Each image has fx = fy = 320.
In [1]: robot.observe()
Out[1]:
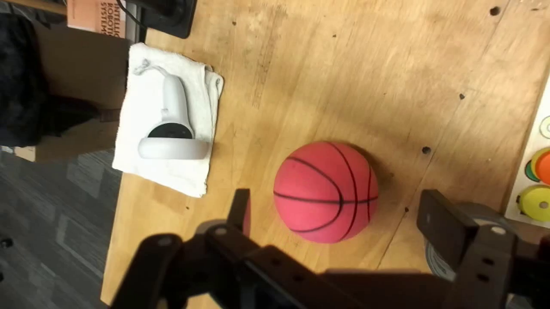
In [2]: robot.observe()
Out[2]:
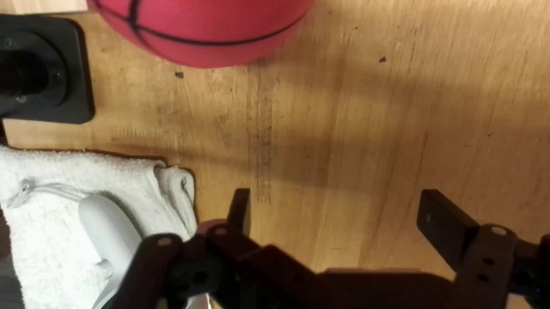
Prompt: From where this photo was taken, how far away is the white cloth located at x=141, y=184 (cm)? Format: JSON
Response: {"value_cm": 24.4}

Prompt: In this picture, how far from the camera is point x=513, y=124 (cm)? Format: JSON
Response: {"value_cm": 21.9}

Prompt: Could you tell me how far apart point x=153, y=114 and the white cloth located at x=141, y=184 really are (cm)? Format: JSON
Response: {"value_cm": 5.5}

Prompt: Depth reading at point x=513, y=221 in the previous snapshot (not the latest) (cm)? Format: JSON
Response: {"value_cm": 34.9}

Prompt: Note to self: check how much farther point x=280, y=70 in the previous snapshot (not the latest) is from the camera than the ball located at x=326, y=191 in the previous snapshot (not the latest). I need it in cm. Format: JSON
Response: {"value_cm": 10.9}

